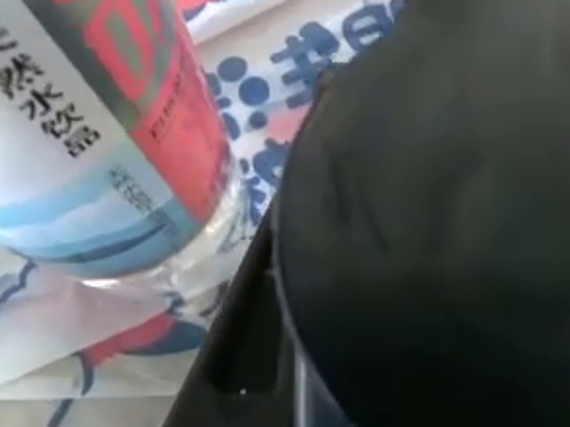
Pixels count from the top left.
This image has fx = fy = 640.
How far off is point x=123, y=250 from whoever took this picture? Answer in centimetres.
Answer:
Depth: 13.4 cm.
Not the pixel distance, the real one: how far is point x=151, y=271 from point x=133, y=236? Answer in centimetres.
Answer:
That's roughly 3.3 cm.
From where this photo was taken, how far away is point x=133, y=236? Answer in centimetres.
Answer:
Around 13.0 cm.
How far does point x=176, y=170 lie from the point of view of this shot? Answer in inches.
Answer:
Point x=176, y=170 sits about 4.8 in away.
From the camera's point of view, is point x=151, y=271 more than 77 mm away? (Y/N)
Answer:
Y
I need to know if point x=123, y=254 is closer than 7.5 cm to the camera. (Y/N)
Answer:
N
